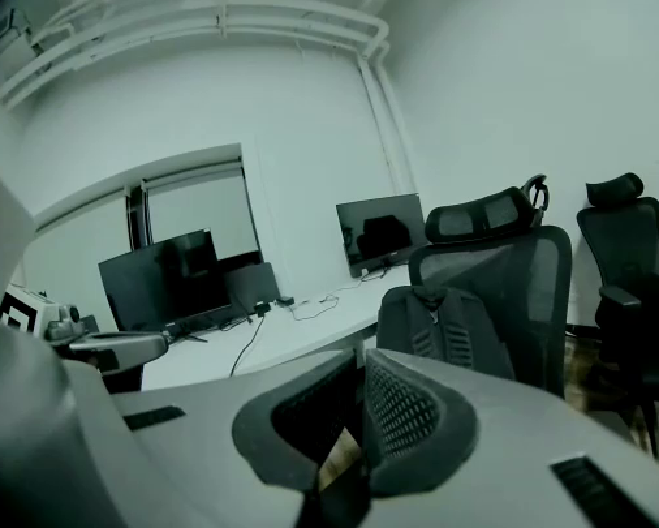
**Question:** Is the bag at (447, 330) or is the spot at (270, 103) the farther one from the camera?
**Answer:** That would be the spot at (270, 103).

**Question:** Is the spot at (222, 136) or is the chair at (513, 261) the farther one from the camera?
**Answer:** That would be the spot at (222, 136).

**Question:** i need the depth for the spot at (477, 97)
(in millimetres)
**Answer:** 939 millimetres, roughly.

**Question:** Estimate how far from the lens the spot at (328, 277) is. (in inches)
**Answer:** Maybe 52.7 inches.

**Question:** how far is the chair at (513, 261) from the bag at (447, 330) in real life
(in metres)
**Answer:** Approximately 0.298 metres.

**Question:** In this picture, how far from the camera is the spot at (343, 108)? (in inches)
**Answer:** The camera is 56.5 inches from the spot at (343, 108).

